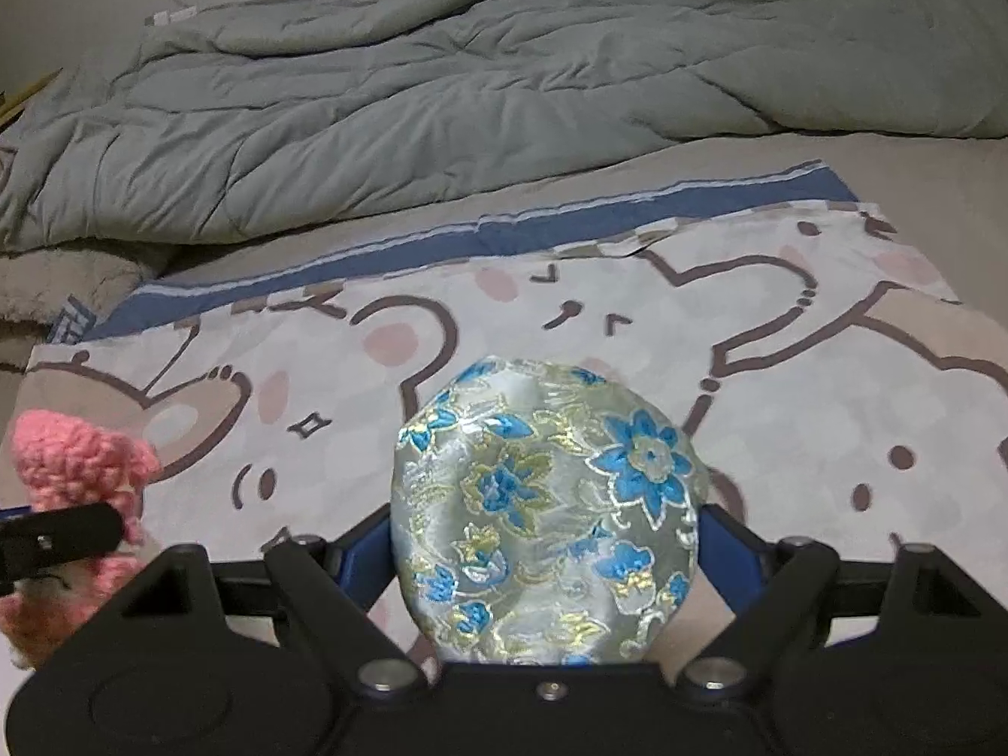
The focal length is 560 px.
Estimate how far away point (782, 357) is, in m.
0.386
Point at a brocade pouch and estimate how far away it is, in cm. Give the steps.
Pixel: (545, 515)
Endpoints: (390, 503), (698, 526)
Span in the image = sqrt((698 - 390)^2 + (526 - 503)^2) = 309 px
Actual span: about 6.9 cm
Distance = focal length * actual span / span in the image = 560 * 6.9 / 309 = 12.5 cm
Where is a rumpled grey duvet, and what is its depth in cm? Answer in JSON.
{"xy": [507, 80], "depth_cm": 62.8}
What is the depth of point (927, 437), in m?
0.318
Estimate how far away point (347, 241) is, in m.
0.589
